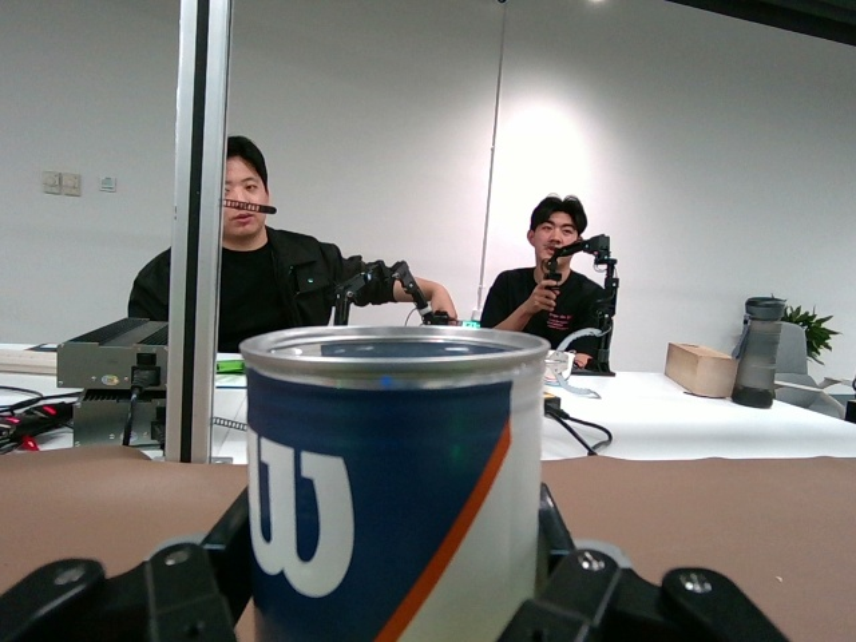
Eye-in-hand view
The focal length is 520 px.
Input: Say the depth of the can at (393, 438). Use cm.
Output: 9.6
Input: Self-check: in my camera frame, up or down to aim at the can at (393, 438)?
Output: up
